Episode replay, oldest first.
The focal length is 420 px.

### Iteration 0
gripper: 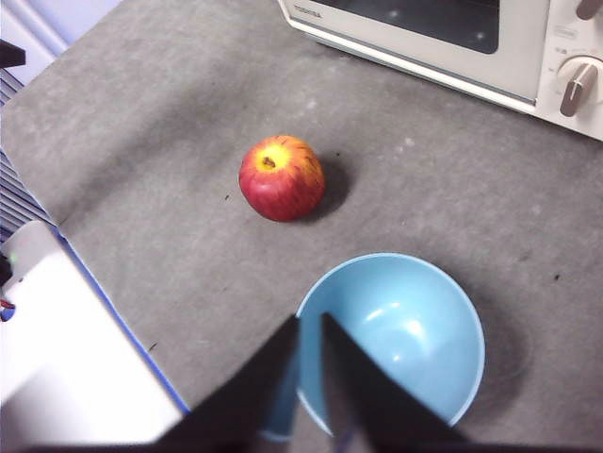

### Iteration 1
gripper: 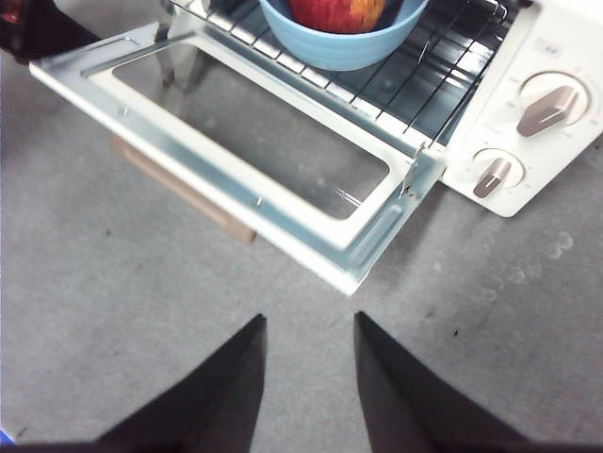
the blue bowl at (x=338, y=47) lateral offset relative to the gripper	2 cm to the right
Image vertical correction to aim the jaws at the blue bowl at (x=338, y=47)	up
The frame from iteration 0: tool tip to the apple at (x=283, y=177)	24 cm
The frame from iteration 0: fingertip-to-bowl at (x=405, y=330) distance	21 cm
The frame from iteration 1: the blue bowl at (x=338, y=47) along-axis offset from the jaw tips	18 cm
